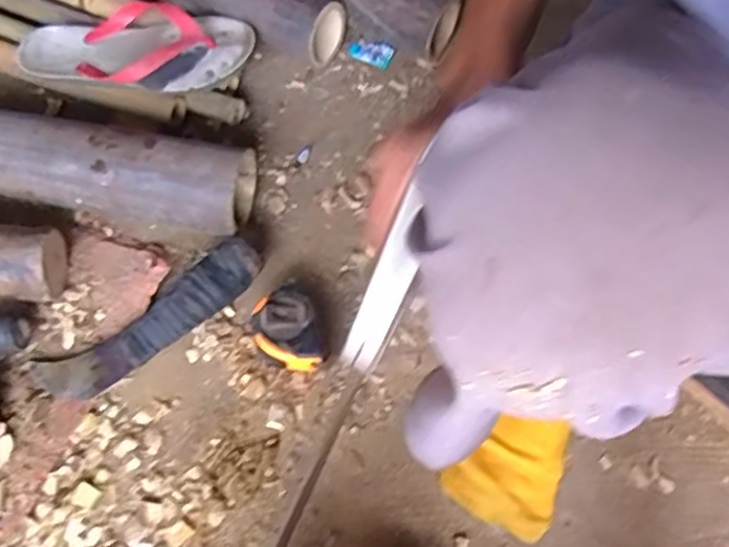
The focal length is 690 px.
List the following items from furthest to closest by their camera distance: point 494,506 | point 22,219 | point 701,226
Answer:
point 22,219, point 494,506, point 701,226

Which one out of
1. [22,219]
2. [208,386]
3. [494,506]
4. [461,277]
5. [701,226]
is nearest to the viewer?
[701,226]

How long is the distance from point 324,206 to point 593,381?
0.492 m

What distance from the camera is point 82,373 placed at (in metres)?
0.557

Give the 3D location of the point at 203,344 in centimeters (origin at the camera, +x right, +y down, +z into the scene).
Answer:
(-13.7, 6.0, 58.5)

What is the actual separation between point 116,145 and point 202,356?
19.5 cm

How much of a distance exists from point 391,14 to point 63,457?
1.658 feet

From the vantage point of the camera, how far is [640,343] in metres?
0.168

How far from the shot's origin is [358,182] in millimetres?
667

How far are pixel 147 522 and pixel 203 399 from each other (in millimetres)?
102

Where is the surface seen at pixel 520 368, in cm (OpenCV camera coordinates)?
(4.3, 2.6, 18.9)

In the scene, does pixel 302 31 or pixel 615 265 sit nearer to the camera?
pixel 615 265

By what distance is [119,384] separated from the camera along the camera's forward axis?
0.564m

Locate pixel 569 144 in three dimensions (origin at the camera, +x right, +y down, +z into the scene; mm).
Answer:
(49, -31, 164)

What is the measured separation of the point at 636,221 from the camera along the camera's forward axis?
0.156 metres

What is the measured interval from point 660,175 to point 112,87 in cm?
60.1

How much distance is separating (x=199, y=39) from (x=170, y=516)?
43.7cm

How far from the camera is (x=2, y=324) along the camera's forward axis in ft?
1.777

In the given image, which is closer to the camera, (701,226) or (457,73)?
(701,226)

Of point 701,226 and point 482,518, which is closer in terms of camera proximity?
point 701,226

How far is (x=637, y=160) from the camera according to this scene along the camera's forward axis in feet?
0.522

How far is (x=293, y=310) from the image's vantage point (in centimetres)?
56.6

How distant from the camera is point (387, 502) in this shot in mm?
530
